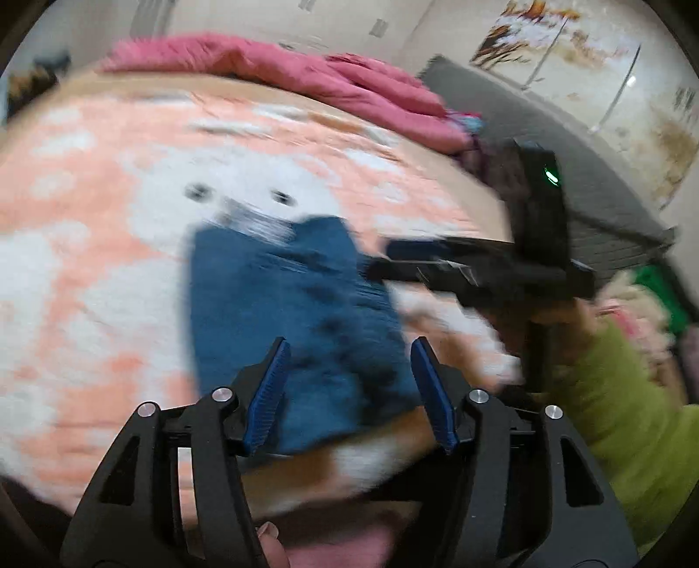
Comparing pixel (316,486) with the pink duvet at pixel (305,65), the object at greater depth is the pink duvet at pixel (305,65).
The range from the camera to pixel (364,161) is 53.8 cm.
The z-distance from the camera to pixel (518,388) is 29.9 cm.
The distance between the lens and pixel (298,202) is 34.9 cm.
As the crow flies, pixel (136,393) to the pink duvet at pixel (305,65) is 111.6 cm.
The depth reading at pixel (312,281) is 22.2 cm.
